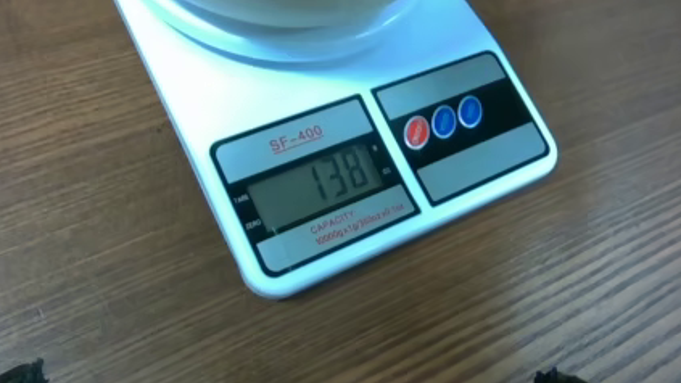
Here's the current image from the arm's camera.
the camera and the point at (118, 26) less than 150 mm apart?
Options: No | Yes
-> No
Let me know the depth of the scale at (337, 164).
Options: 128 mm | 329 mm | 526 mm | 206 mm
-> 206 mm
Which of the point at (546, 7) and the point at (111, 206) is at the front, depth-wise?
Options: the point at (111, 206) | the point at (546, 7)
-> the point at (111, 206)
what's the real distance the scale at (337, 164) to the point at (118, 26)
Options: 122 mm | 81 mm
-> 122 mm
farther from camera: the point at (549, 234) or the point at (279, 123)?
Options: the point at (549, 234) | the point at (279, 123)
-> the point at (549, 234)
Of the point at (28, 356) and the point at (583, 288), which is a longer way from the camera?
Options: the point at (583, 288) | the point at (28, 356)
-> the point at (583, 288)
